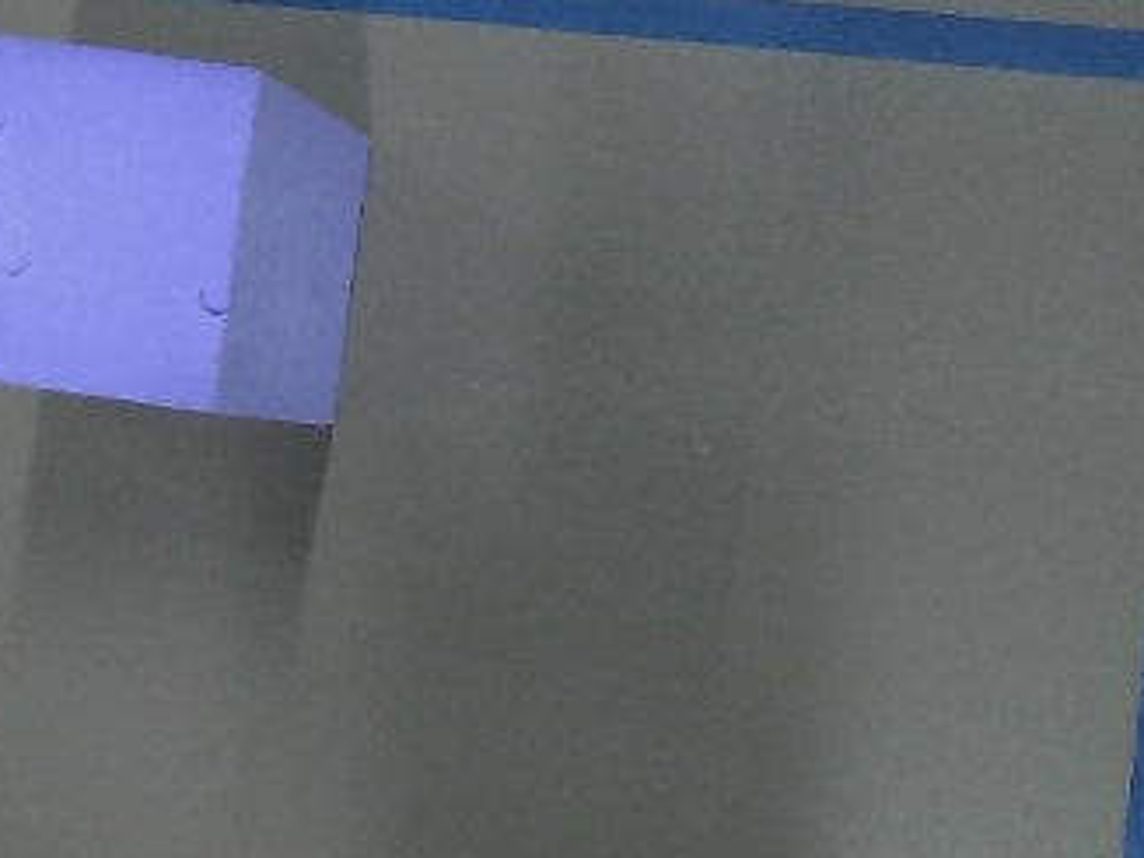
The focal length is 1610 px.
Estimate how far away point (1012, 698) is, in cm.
32.8
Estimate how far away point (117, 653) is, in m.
0.34
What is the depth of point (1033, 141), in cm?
32.7
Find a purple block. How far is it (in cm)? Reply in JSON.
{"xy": [134, 229], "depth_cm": 27.6}
